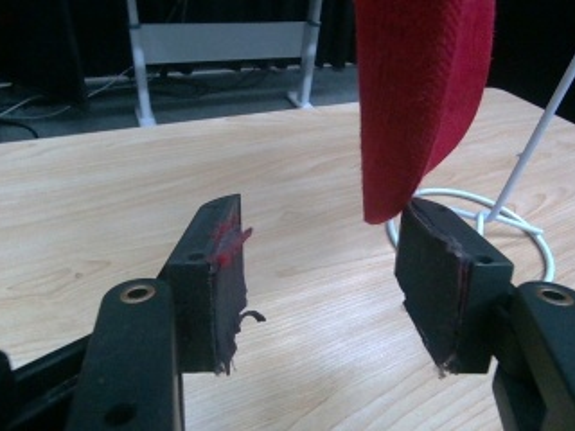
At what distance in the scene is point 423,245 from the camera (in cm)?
9.2

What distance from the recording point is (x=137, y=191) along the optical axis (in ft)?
1.12

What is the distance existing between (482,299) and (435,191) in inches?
12.91

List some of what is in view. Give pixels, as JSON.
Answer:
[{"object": "red fabric baseball cap", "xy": [421, 99]}]

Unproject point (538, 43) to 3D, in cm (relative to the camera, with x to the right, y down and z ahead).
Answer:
(92.2, -63.1, 142.7)

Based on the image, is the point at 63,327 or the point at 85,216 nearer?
the point at 63,327

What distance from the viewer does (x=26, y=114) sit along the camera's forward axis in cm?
160.2

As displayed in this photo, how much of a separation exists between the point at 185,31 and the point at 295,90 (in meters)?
0.70

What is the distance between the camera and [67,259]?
272mm

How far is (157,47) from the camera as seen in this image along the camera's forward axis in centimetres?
149.9

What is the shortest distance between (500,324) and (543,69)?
1.71 meters

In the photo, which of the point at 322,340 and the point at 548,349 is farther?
the point at 322,340

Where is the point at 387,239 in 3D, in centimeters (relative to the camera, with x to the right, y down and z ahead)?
(8.3, 2.0, 32.4)

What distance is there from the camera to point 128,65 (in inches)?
74.24

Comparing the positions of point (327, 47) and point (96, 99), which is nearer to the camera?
point (96, 99)

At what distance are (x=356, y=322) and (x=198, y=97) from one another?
70.17 inches

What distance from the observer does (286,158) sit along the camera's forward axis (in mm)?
407

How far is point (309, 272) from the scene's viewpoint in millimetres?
287
